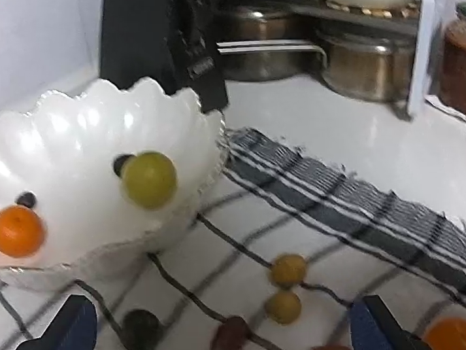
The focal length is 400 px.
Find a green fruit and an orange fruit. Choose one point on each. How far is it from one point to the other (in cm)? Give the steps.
Green fruit: pixel (149, 176), depth: about 33.3 cm
Orange fruit: pixel (455, 341), depth: about 20.4 cm
Gap in the image plane: about 22.8 cm
Depth gap = 33.3 - 20.4 = 12.9 cm
Distance = sqrt(gap in the image plane^2 + depth gap^2) = sqrt(22.8^2 + 12.9^2) = 26.2 cm
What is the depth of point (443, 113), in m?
0.48
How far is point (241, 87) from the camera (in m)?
0.56
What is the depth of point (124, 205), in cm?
36.3
